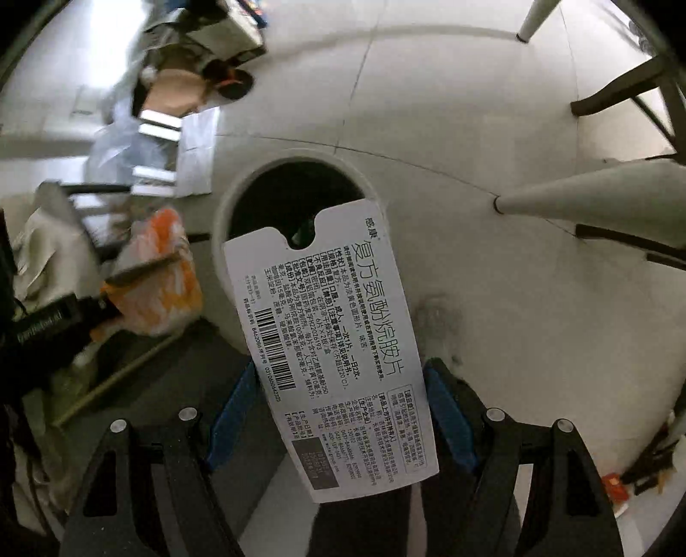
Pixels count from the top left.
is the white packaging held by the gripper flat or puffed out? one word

flat

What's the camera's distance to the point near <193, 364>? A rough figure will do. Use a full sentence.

Looking through the camera, the point near <193, 364> is about 545 mm away.

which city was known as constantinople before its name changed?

istanbul was known as constantinople for many centuries.

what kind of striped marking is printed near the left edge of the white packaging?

a black barcode

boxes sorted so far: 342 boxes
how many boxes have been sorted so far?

342 boxes

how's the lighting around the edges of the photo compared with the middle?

darker in the corners

